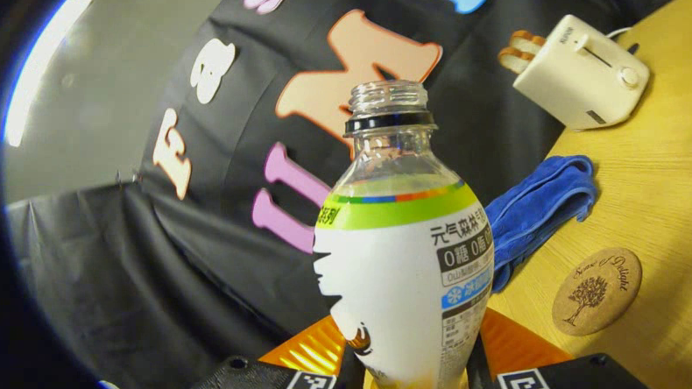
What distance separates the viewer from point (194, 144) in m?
0.879

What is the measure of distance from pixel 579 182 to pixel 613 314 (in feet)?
0.609

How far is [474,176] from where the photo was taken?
2.096 feet

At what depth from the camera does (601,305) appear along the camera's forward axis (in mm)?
123

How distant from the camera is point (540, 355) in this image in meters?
0.067

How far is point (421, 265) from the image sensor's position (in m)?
0.071

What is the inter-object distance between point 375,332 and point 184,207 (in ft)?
3.366

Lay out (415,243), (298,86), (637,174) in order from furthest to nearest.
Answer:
(298,86)
(637,174)
(415,243)

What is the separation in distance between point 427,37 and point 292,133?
1.458 ft

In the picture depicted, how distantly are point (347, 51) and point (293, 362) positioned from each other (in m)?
0.738

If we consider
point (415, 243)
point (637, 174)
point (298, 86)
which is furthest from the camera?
point (298, 86)

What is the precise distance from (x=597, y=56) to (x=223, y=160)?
0.929 meters

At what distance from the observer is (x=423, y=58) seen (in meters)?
0.575

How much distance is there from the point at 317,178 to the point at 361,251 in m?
0.655

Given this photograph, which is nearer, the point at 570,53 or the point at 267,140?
the point at 570,53

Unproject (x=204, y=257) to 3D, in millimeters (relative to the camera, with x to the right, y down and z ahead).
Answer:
(-502, 240, 867)

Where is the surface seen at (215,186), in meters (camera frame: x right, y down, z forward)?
(-0.437, -0.026, 0.859)

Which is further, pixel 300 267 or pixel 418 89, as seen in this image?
pixel 300 267

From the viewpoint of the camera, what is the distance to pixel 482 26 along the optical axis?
50.5 cm

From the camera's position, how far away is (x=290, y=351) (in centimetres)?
9.4

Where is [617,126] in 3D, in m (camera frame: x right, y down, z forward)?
(0.355, -0.105, 0.232)

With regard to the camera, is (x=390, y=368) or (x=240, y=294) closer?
(x=390, y=368)

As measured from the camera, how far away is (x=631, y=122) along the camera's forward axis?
203mm
